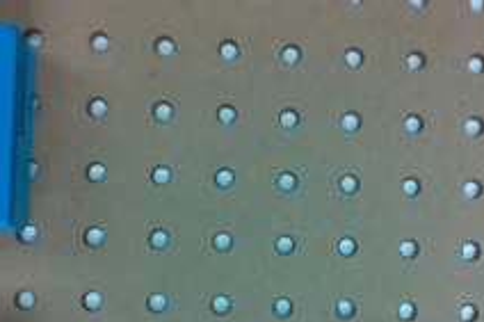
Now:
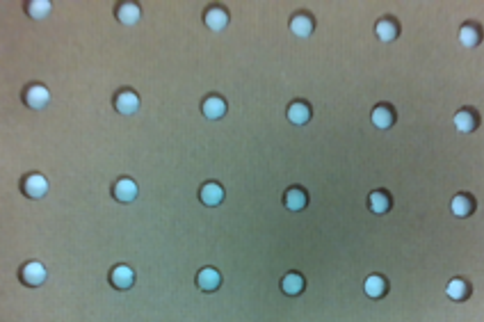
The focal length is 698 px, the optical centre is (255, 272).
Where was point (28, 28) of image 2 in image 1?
[89, 188]
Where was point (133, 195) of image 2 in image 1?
[163, 305]
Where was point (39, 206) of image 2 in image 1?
[95, 316]
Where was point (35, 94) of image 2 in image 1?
[93, 234]
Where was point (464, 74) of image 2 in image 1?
[407, 216]
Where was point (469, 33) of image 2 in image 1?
[411, 185]
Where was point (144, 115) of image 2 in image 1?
[172, 249]
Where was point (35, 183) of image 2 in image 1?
[92, 299]
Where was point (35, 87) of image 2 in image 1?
[93, 230]
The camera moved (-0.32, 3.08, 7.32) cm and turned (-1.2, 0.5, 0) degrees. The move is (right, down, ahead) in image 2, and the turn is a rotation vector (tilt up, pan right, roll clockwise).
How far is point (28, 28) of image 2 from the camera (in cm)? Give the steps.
In image 1: (89, 188)
Lens distortion: small
Corrected for the turn = (89, 188) rotated by (1.2, -0.5, 0) degrees = (82, 173)
Shift in y = 173 - 28 = 145 px
Pixels from centre = 173 - 272 = -99 px
Depth = (focal length * move down - pixels from centre * move ahead) / shift = (698 * 3.08 - (-99) * 7.32) / 145 = (2149.84 - (-724.68)) / 145 = 2874.52 / 145 = 19.8 cm
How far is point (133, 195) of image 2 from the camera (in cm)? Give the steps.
In image 1: (163, 305)
Lens distortion: small
Corrected for the turn = (163, 305) rotated by (1.2, -0.5, 0) degrees = (157, 290)
Shift in y = 290 - 195 = 95 px
Pixels from centre = 290 - 272 = 18 px
Depth = (focal length * move down - pixels from centre * move ahead) / shift = (698 * 3.08 - 18 * 7.32) / 95 = (2149.84 - 131.76) / 95 = 2018.08 / 95 = 21.2 cm
